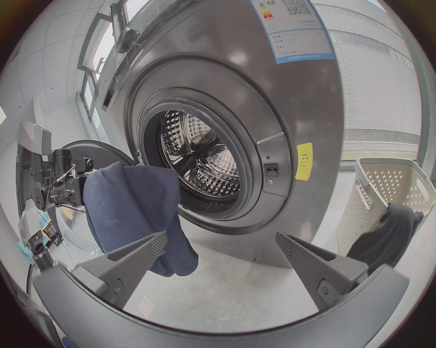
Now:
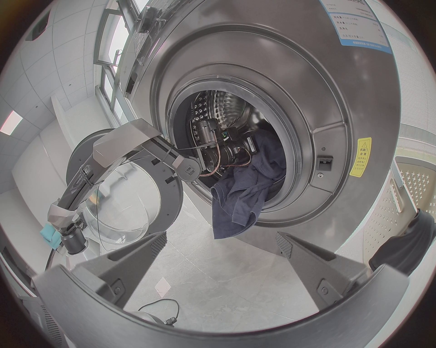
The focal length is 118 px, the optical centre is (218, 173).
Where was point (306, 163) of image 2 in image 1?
[256, 171]
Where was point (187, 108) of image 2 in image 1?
[157, 124]
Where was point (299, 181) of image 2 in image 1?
[253, 188]
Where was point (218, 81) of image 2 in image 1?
[178, 103]
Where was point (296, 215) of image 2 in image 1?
[257, 220]
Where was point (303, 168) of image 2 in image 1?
[254, 176]
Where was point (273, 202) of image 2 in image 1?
[235, 210]
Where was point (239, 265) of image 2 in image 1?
[216, 275]
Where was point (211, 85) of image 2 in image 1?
[173, 106]
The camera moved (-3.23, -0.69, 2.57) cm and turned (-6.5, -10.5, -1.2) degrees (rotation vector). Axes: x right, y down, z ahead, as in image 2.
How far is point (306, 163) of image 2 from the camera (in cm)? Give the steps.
Same point in image 1: (256, 171)
Lens distortion: too large to triangulate
Depth by eye ≈ 14.4 cm
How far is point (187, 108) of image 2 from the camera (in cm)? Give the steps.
Same point in image 1: (157, 124)
Lens distortion: too large to triangulate
Depth by eye ≈ 25.9 cm
